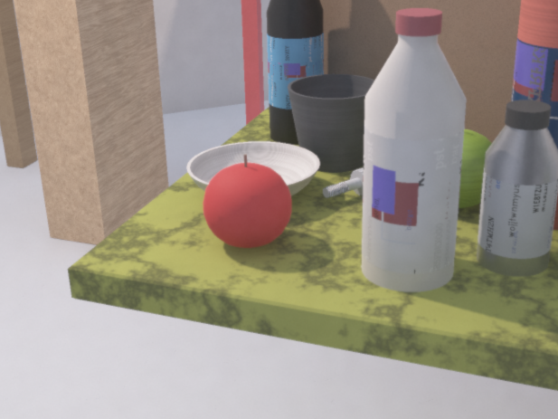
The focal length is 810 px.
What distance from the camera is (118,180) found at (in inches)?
104.40

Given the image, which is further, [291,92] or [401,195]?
[291,92]

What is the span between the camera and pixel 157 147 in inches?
113.63

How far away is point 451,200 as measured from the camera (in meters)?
0.57

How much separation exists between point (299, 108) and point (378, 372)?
51.90 inches

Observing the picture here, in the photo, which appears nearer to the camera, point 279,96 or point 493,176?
point 493,176

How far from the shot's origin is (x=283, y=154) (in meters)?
0.79

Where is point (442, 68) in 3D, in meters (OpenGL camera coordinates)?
(0.108, 0.093, -0.537)

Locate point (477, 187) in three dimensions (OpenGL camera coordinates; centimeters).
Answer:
(16.7, 1.8, -68.1)

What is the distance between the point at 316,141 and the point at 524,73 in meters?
0.22

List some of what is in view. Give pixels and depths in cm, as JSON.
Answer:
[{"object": "bolt", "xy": [346, 185], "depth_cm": 73.0}, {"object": "cup", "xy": [331, 119], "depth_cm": 76.6}, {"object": "bottle", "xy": [412, 161], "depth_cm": 54.3}]

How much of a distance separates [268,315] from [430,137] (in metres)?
0.17

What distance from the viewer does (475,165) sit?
676 millimetres

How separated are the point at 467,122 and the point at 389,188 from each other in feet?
0.86

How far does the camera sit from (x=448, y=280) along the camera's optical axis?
0.59 metres

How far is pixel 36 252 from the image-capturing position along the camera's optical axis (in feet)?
8.56

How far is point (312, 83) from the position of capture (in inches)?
32.74
